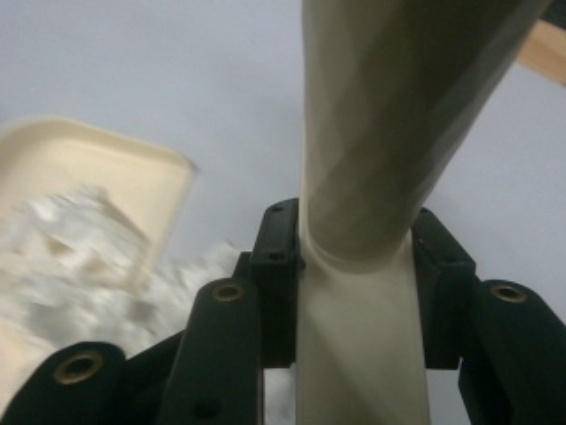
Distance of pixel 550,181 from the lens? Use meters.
About 0.237 meters
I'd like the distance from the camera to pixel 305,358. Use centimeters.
About 7.7 centimeters
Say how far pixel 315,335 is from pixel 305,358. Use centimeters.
About 0.5 centimeters
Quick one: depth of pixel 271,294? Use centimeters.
About 8.0 centimeters
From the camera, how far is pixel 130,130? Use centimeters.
About 25.7 centimeters
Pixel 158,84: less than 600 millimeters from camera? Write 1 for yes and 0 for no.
1
